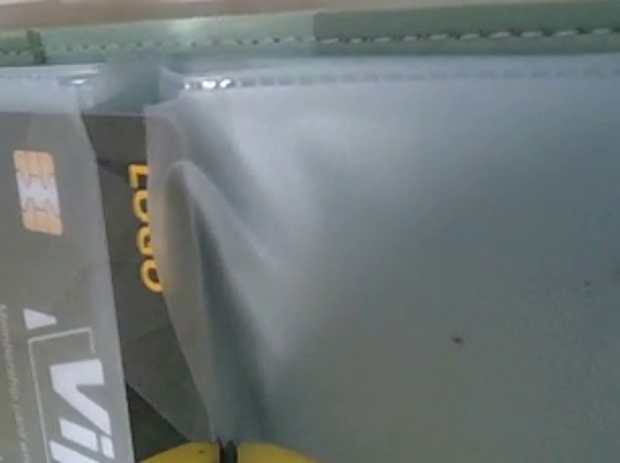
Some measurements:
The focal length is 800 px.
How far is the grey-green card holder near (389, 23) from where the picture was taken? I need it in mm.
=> 84 mm
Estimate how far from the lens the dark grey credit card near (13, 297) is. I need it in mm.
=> 115 mm
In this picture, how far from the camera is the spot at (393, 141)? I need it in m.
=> 0.083 m
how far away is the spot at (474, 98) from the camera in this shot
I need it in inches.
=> 3.1 in
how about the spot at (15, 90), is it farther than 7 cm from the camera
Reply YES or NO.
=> YES
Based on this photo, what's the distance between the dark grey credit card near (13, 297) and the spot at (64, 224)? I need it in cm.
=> 1.8 cm
